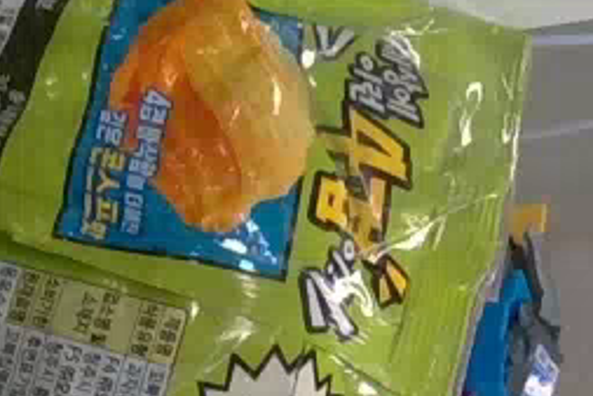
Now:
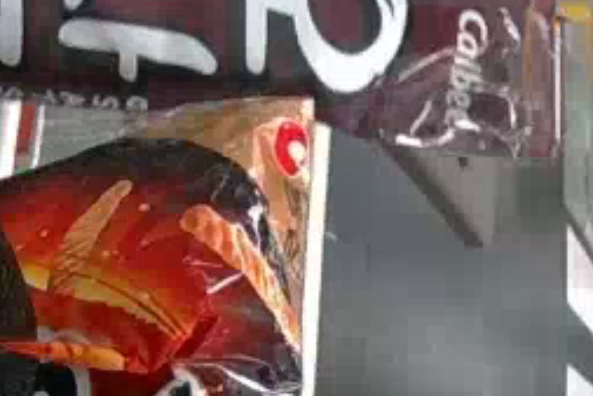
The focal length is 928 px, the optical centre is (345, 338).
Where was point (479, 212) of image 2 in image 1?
out of view
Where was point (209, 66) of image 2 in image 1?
out of view
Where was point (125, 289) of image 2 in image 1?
out of view
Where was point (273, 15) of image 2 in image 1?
out of view
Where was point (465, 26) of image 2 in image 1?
out of view
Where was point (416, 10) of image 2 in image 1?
out of view
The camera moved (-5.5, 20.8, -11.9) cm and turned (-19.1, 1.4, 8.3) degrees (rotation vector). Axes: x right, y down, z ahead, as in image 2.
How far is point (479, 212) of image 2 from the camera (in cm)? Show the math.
Same point in image 1: out of view, so can't triangulate
Depth ≈ 161.0 cm
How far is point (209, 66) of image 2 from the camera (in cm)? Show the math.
Same point in image 1: out of view, so can't triangulate
Depth ≈ 25.1 cm
